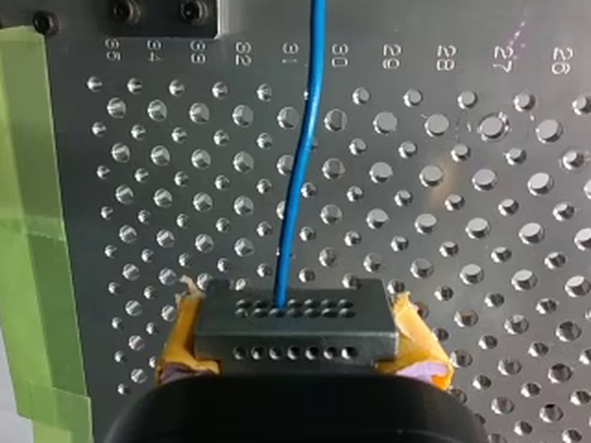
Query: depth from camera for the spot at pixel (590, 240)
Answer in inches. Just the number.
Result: 8.6
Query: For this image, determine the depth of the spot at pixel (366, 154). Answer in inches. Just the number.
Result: 9.0
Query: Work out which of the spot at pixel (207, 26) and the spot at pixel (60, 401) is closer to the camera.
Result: spot at pixel (207, 26)
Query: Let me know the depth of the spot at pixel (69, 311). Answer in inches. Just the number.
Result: 11.5
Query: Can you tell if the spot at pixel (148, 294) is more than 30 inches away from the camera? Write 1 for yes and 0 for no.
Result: 0
